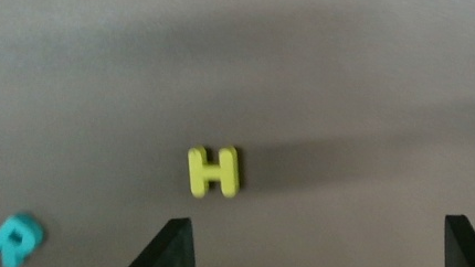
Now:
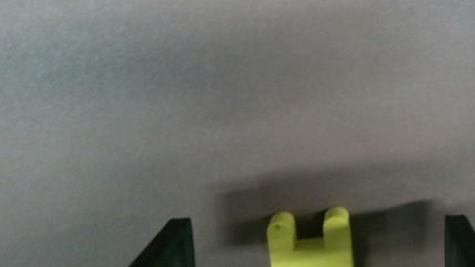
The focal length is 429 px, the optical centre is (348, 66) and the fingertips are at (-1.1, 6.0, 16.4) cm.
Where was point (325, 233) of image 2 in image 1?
[220, 158]
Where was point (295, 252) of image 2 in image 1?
[203, 167]
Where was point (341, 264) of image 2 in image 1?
[229, 178]
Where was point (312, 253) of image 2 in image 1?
[212, 169]
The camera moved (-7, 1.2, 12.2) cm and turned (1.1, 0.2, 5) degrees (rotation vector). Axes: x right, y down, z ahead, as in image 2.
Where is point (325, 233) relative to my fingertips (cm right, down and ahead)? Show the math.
Match in image 1: (220, 158)
Lens distortion: small
Without the rotation = (220, 158) rotated by (-1.1, -0.2, -5) degrees = (227, 178)
Shift in x = 227 - 325 = -98 px
Pixels from centre = 227 - 348 = -121 px
Depth = (focal length · move right - pixels from centre · move ahead) / shift = (429 · (-7) - (-121) · 12.2) / (-98) = (-3003 - (-1476.2)) / (-98) = -1526.8 / (-98) = 15.6 cm
Right of the camera = (x - centre x) · depth / focal length = (325 - 348) · 15.6 / 429 = -0.8 cm
Down from the camera = (y - centre y) · depth / focal length = (233 - 66) · 15.6 / 429 = 6.1 cm
From the fingertips = (right, down, depth) - fingertips = (-0.8, 6.1, 15.6) - (-1.1, 6.0, 16.4) = (0.3, 0.1, -0.8) cm
Would closing now pinch that exact spot? yes
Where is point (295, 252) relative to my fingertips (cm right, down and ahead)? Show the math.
Match in image 1: (203, 167)
Lens distortion: small
Without the rotation = (203, 167) rotated by (-1.1, -0.2, -5) degrees = (210, 188)
Shift in x = 210 - 295 = -85 px
Pixels from centre = 210 - 348 = -138 px
Depth = (focal length · move right - pixels from centre · move ahead) / shift = (429 · (-7) - (-138) · 12.2) / (-85) = (-3003 - (-1683.6)) / (-85) = -1319.4 / (-85) = 15.5 cm
Right of the camera = (x - centre x) · depth / focal length = (295 - 348) · 15.5 / 429 = -1.9 cm
Down from the camera = (y - centre y) · depth / focal length = (252 - 66) · 15.5 / 429 = 6.7 cm
From the fingertips = (right, down, depth) - fingertips = (-1.9, 6.7, 15.5) - (-1.1, 6.0, 16.4) = (-0.8, 0.7, -0.9) cm
Would closing now pinch that exact spot? yes
